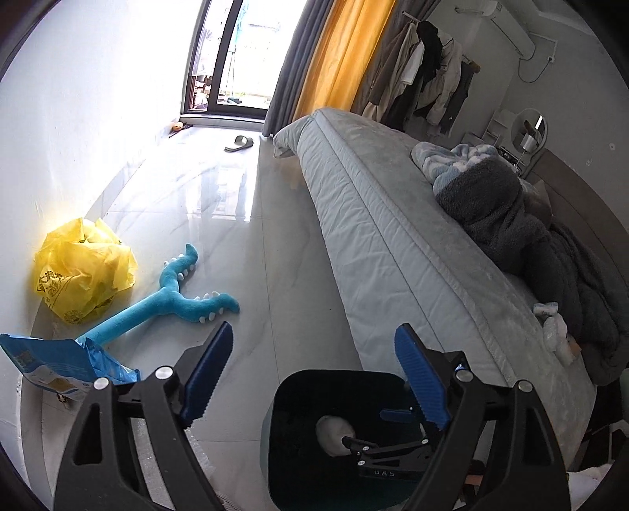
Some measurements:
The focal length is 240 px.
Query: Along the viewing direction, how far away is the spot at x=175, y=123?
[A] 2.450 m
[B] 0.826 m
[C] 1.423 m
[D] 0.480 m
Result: [C]
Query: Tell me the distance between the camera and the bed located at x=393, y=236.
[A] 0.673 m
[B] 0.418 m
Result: [B]
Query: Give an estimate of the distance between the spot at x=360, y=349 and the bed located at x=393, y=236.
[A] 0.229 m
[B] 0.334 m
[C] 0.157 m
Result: [A]
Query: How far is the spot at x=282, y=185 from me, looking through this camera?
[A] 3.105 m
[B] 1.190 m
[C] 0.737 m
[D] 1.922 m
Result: [B]
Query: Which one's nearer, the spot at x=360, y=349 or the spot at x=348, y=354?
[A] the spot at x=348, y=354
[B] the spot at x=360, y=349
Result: [B]
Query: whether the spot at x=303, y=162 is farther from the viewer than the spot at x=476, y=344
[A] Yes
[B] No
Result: [A]
